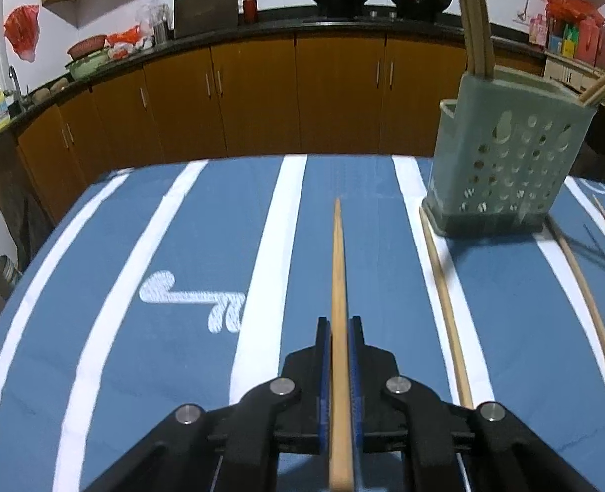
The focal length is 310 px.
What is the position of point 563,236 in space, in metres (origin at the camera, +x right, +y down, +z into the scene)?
(0.275, -0.012, 0.237)

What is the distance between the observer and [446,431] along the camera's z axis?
0.172ft

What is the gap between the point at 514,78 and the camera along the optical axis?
0.191 m

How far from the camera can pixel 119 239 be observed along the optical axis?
285 millimetres

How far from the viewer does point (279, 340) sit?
0.629ft

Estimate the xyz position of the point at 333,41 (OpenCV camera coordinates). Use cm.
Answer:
(10.2, -85.8, 107.3)

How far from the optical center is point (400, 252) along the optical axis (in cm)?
24.1

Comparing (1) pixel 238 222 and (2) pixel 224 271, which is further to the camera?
(1) pixel 238 222

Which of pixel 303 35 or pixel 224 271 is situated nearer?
pixel 224 271

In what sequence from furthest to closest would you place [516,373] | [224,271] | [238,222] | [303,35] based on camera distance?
1. [303,35]
2. [238,222]
3. [224,271]
4. [516,373]

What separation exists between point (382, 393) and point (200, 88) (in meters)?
1.506

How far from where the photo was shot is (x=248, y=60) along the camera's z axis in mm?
1156

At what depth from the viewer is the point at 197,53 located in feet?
3.717

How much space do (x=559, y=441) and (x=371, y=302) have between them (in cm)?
16.8

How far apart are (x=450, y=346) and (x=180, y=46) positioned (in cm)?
151.4

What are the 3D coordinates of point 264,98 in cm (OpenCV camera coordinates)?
(-18.6, -67.4, 127.9)

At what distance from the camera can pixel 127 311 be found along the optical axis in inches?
8.51

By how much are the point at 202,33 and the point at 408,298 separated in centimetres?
183.2

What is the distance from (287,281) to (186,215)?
0.469 ft

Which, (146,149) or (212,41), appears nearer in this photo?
(212,41)

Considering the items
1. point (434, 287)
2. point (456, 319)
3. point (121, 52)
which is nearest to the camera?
point (456, 319)

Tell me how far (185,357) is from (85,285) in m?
0.146

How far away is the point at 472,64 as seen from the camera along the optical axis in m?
0.147
